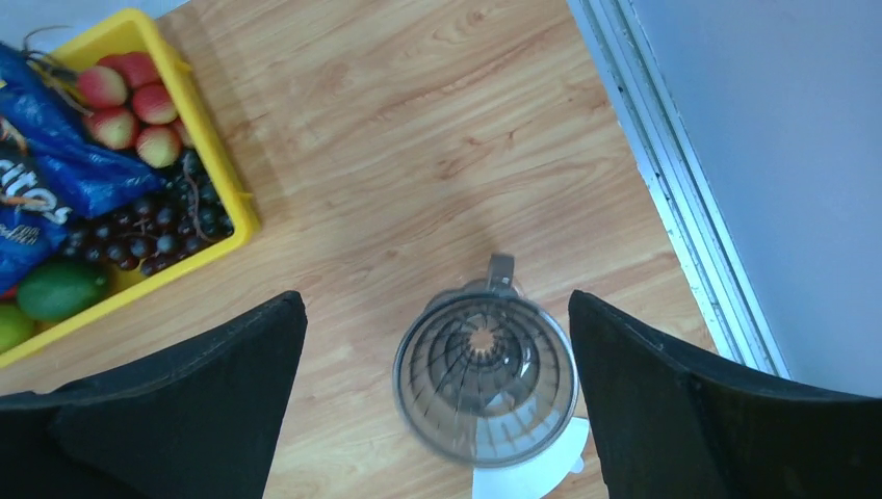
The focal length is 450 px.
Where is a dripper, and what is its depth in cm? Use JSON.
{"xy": [485, 376], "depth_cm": 30.1}
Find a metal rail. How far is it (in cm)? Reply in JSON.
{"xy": [676, 198], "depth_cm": 45.4}
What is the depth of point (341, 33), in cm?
46.0
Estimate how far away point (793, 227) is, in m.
0.357
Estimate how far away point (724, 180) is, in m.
0.413
